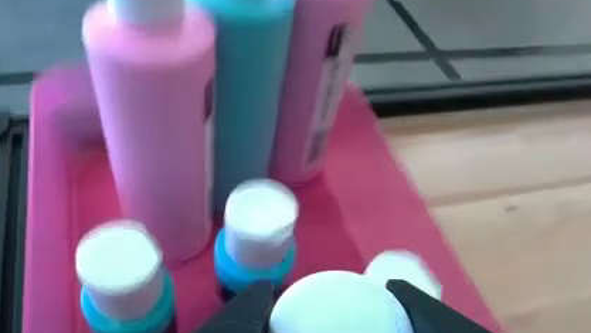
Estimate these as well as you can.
- What's the grasp width for the white cap near [119, 255]?
- 0.026 m
- Please compute the straight-line distance between the white cap near [119, 255] and the bottle near [148, 31].
- 0.081 m
- Depth to the bottle near [148, 31], please.
- 0.166 m
- How much distance separates the camera from the white cap near [119, 255]?
- 0.154 m
